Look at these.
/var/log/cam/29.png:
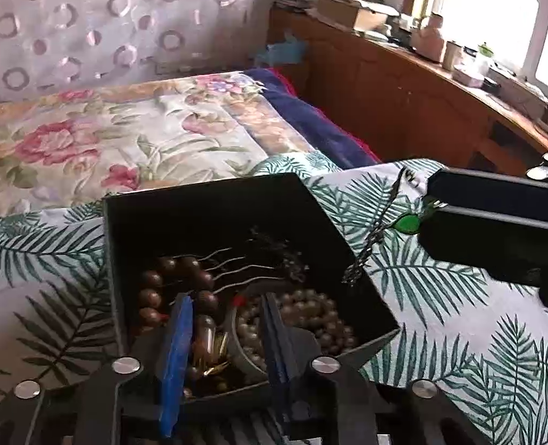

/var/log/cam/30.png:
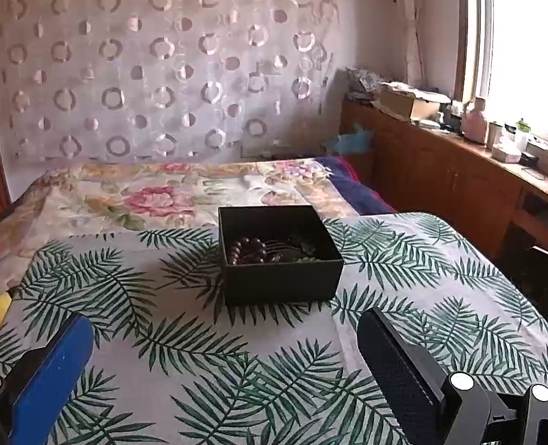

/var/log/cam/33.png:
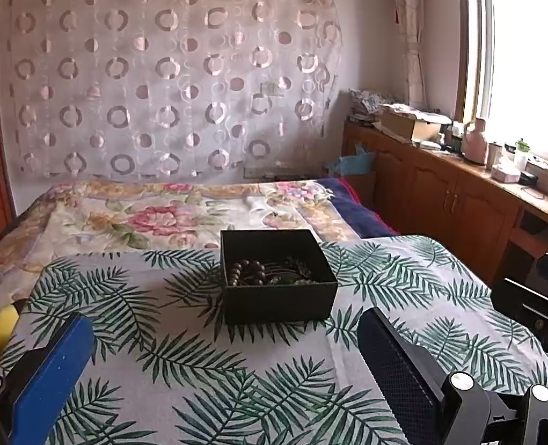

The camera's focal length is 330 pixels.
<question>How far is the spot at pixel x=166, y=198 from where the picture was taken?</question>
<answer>Approximately 136.5 centimeters.</answer>
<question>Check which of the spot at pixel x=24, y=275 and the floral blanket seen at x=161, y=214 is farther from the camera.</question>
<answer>The floral blanket seen at x=161, y=214.</answer>
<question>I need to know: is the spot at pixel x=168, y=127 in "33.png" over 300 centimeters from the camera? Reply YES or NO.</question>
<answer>NO.</answer>
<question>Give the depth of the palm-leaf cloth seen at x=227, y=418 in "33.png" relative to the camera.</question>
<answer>Approximately 25.5 centimeters.</answer>
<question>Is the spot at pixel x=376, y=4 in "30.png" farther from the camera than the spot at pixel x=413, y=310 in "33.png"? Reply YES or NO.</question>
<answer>YES.</answer>
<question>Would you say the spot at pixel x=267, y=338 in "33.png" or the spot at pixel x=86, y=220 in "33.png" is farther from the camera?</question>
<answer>The spot at pixel x=86, y=220 in "33.png".</answer>
